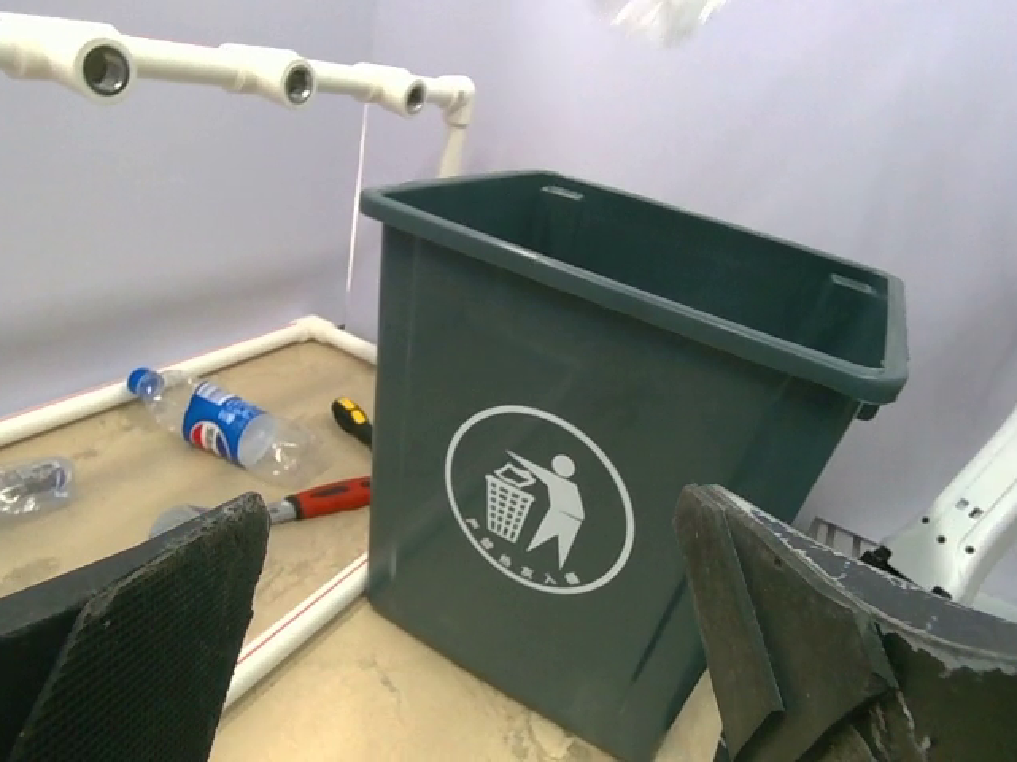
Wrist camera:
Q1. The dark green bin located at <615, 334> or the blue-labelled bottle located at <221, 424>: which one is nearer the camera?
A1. dark green bin

